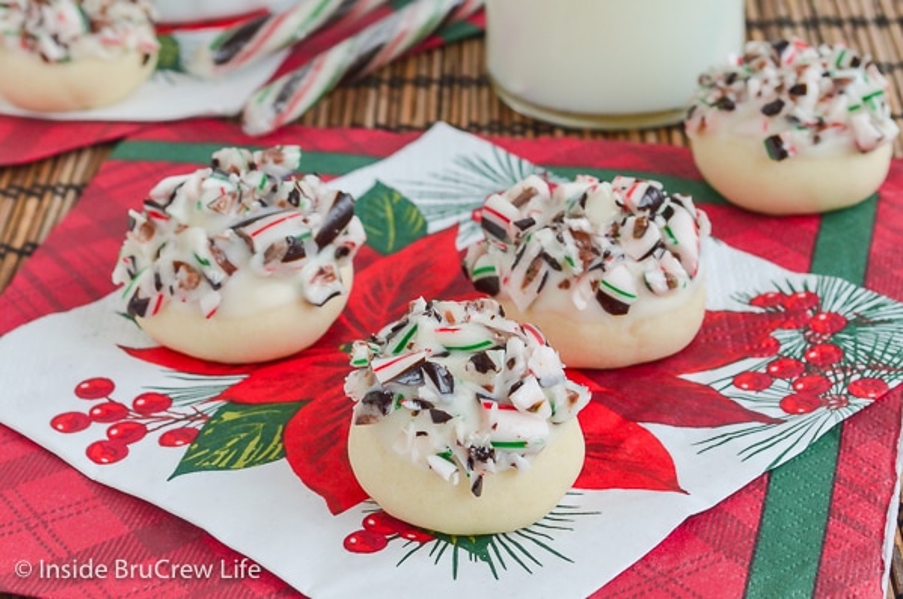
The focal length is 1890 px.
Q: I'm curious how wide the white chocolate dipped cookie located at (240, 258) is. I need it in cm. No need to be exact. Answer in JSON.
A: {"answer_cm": 4}
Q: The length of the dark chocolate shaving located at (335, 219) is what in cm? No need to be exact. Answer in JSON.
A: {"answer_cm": 1}
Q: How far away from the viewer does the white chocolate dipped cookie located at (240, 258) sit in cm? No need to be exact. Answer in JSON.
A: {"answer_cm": 34}
